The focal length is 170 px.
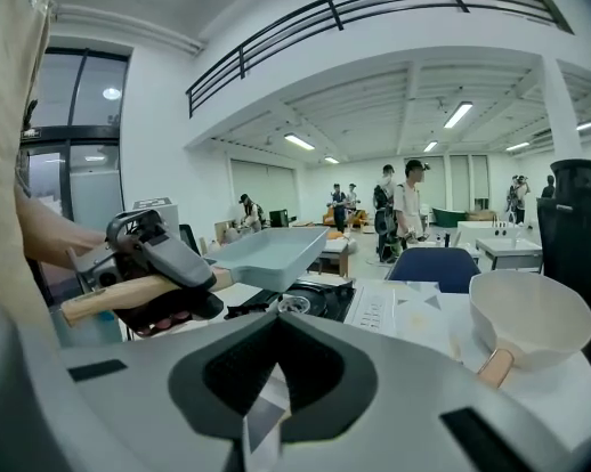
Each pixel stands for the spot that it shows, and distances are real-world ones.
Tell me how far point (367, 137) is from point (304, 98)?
2.49m

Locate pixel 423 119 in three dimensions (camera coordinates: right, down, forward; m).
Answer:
(2.642, -2.292, 2.658)

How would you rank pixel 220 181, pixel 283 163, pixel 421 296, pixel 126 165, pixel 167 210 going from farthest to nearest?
pixel 283 163
pixel 220 181
pixel 126 165
pixel 421 296
pixel 167 210

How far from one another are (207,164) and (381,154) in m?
5.02

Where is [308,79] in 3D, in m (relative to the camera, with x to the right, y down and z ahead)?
(0.180, -1.684, 1.465)

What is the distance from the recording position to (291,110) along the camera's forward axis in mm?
2479

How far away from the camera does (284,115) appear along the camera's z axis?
2.42m

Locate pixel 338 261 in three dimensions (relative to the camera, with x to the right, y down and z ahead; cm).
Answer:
(46.2, 27.7, 184.5)

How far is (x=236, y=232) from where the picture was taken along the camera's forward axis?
11.177 ft

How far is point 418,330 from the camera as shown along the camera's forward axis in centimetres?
32.3

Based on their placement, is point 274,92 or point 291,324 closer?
point 291,324

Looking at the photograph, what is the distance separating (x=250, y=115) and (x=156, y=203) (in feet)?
8.87

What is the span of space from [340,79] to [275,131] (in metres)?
2.11

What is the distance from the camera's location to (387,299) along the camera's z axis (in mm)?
330

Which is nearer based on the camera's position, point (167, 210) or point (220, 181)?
point (167, 210)

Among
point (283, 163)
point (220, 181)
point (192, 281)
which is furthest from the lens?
point (283, 163)

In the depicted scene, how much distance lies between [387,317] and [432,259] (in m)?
0.47

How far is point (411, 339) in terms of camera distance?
30.5cm

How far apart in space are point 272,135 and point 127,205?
126.32 inches

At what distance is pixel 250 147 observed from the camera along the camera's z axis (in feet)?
13.72

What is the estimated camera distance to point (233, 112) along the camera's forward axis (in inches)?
79.01

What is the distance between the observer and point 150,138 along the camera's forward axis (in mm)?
2204

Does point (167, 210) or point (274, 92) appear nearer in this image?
point (167, 210)
